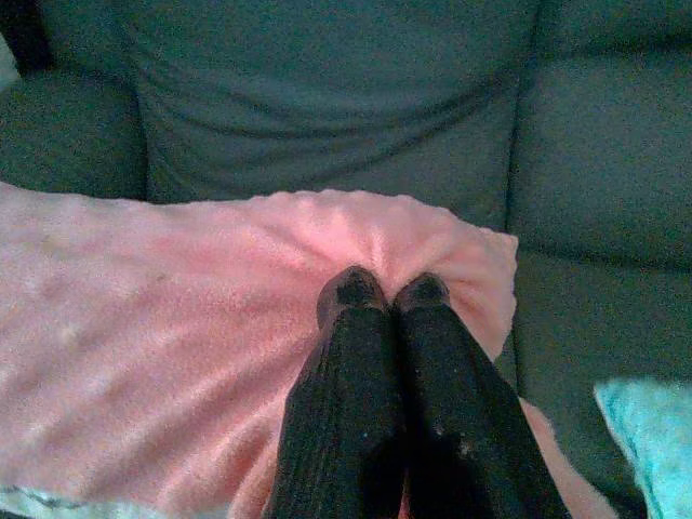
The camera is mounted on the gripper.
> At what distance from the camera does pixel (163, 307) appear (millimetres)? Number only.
113
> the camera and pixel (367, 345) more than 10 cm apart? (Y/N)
N
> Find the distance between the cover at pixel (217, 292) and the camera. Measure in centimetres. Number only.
11.4
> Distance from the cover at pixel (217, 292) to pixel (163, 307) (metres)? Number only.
0.014
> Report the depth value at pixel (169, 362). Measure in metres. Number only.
0.105
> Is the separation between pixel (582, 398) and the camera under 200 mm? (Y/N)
N
